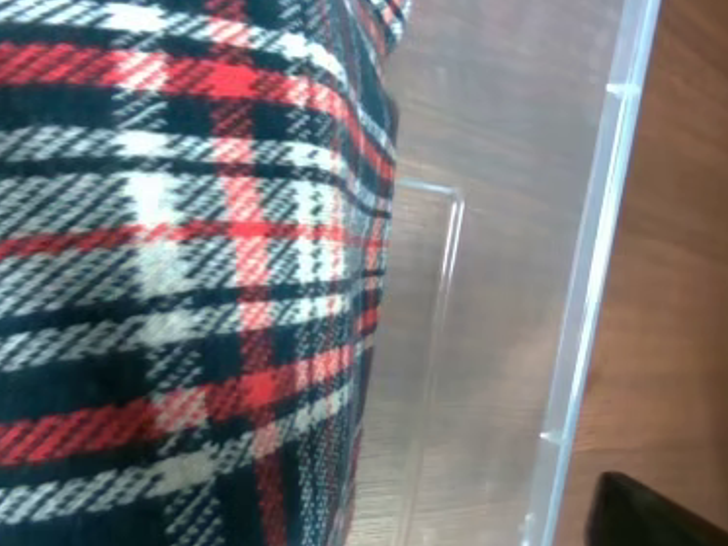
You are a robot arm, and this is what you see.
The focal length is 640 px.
camera range to the point at (695, 30) (inches) = 16.5
measured depth of the point at (457, 472) (inches) = 13.5
camera depth of the point at (459, 357) (inches) = 12.9
which farther the point at (500, 297) or the point at (611, 515) = point at (500, 297)
farther one between the point at (615, 515) and the point at (432, 342) = point at (432, 342)
range the point at (457, 472) to the point at (695, 30) (inches) = 12.3
